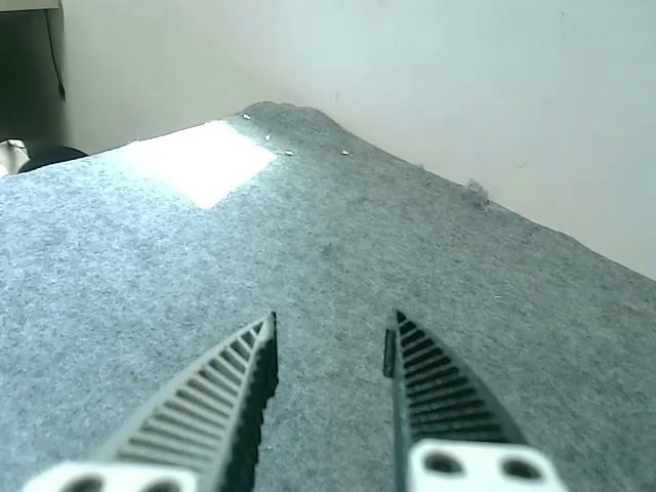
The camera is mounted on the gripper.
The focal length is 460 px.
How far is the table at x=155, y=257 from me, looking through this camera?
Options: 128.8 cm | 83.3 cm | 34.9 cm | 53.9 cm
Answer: 34.9 cm
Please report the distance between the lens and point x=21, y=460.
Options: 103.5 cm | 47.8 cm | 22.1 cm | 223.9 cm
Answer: 22.1 cm
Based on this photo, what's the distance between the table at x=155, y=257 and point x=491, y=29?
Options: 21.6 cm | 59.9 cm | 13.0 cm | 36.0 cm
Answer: 36.0 cm
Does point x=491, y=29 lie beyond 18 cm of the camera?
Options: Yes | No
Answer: Yes
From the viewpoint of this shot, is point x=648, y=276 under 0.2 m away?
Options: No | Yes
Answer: No
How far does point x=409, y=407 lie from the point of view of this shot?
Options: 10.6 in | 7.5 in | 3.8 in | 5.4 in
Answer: 3.8 in
